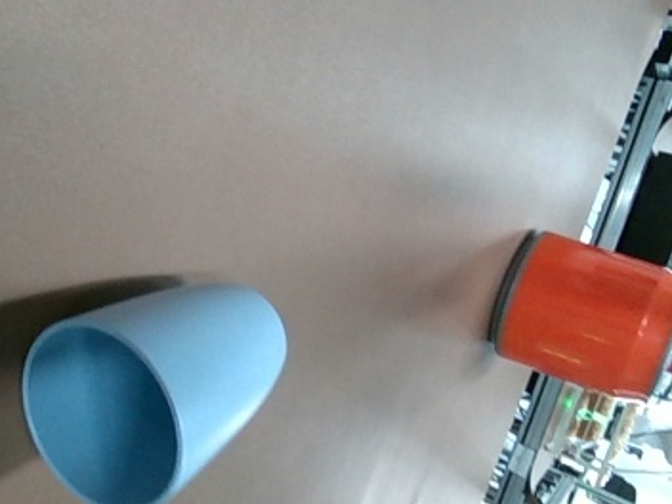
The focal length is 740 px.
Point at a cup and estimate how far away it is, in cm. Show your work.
Pixel: (153, 420)
Endpoints: (53, 470), (236, 287)
Size in the image = sqrt((236 - 53)^2 + (470 - 287)^2) = 259 px
Actual size: about 11.0 cm
Distance = focal length * actual size / size in the image = 740 * 11.0 / 259 = 31.4 cm
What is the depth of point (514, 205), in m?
0.86
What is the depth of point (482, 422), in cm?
115.3
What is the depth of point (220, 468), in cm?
46.0
